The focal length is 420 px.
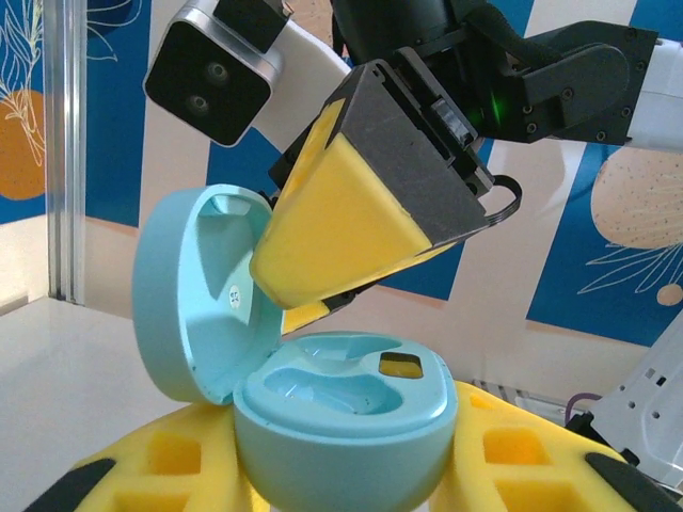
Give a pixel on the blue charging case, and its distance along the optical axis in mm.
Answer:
(342, 427), 59 mm

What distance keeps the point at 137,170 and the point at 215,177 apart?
13.4cm

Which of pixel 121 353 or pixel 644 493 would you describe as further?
pixel 121 353

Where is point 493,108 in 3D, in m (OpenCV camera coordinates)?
(0.079, -0.076, 0.218)

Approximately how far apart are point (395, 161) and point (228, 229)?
0.044 metres

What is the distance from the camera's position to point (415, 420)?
2.44 inches

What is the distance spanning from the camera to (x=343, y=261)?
0.096 metres

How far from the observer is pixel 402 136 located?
0.112m

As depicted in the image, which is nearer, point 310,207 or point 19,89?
point 310,207

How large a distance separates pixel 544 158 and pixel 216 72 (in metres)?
0.557

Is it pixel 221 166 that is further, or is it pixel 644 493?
pixel 221 166

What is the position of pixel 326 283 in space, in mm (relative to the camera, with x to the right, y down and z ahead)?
(-4, 7, 97)

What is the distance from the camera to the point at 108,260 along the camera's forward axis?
0.733m

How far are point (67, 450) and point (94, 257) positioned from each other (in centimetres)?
40.6

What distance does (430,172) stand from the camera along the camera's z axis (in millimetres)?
113

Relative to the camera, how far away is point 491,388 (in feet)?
2.230

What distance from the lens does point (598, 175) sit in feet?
1.933

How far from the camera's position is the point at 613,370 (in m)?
0.662
